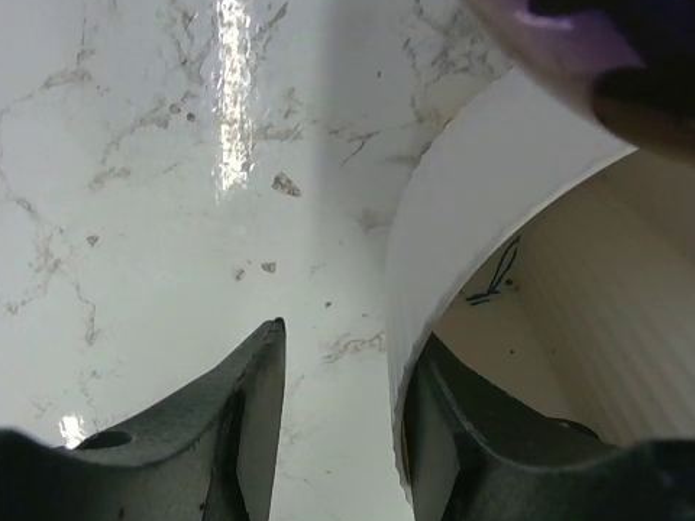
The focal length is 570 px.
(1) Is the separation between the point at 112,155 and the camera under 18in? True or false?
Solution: True
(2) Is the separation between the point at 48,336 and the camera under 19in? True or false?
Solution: True
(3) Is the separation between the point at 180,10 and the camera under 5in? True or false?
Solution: False
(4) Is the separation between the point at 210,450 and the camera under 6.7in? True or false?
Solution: True
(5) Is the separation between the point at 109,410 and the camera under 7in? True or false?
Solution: False
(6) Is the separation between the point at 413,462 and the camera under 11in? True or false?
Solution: True
